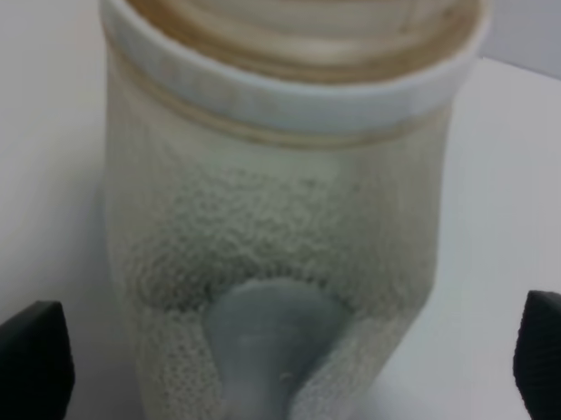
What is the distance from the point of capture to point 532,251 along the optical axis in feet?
0.634

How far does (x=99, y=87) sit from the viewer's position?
0.687ft

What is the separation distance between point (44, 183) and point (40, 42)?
0.071 m

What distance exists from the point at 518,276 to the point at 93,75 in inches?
6.74

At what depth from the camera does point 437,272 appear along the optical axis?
0.182m

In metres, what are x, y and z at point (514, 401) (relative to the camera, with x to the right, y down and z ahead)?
(0.066, 0.054, 0.156)

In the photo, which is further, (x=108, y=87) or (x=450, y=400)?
(x=108, y=87)

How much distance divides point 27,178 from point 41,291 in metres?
0.043

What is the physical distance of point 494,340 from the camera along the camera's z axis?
0.553 feet

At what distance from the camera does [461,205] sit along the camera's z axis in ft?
0.666

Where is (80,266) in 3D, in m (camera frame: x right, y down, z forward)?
(-0.060, 0.017, 0.164)

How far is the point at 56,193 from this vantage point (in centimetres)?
17.7

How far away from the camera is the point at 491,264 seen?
18.7 cm

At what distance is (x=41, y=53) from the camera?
21.4 centimetres

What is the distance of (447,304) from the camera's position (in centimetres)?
17.4

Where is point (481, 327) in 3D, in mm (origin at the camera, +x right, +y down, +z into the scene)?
(62, 36, 171)

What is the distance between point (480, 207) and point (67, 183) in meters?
0.146

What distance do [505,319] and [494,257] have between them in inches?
0.95
